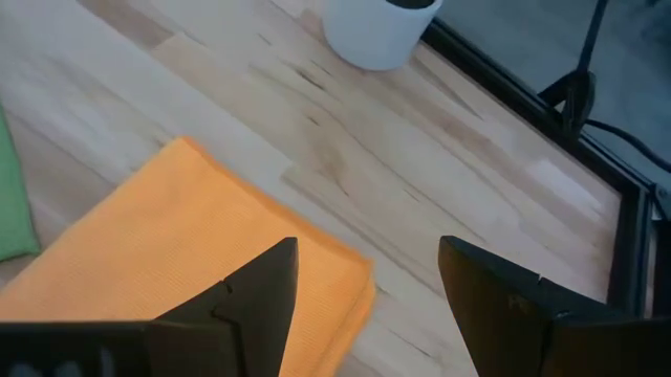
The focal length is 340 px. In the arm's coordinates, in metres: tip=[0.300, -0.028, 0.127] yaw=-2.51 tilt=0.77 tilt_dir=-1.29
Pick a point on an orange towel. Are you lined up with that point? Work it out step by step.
Orange towel: pixel (185, 223)
Where the gripper would land, going straight down: (285, 285)
Gap right in the picture: about -0.073 m
Gap up in the picture: about 0.040 m
Picture right, in the arm's axes = (cos(yaw), sin(yaw)) = (cos(-2.51), sin(-2.51)) = (-0.807, -0.590)
Picture up, in the arm's axes = (-sin(yaw), cos(yaw)) = (0.590, -0.807)
Move = gap right * picture right + gap up * picture up = -0.073 * (-0.807, -0.590) + 0.040 * (0.590, -0.807) = (0.083, 0.011) m
New position = tip + move = (0.300, -0.028) + (0.083, 0.011) = (0.383, -0.017) m
Length of the move = sqrt(0.083^2 + 0.011^2) = 0.084 m
Lined up (within 0.02 m)? 0.084 >= 0.02, so no
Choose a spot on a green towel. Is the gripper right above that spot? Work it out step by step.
Green towel: pixel (19, 244)
Where the gripper would land, going straight down: (285, 285)
Gap right in the picture: about -0.162 m
Gap up in the picture: about 0.019 m
Picture right, in the arm's axes = (cos(yaw), sin(yaw)) = (cos(-2.51), sin(-2.51)) = (-0.807, -0.590)
Picture up, in the arm's axes = (-sin(yaw), cos(yaw)) = (0.590, -0.807)
Move = gap right * picture right + gap up * picture up = -0.162 * (-0.807, -0.590) + 0.019 * (0.590, -0.807) = (0.142, 0.080) m
New position = tip + move = (0.300, -0.028) + (0.142, 0.080) = (0.442, 0.052) m
Length of the move = sqrt(0.142^2 + 0.080^2) = 0.163 m
Lined up (within 0.02 m)? 0.163 >= 0.02, so no
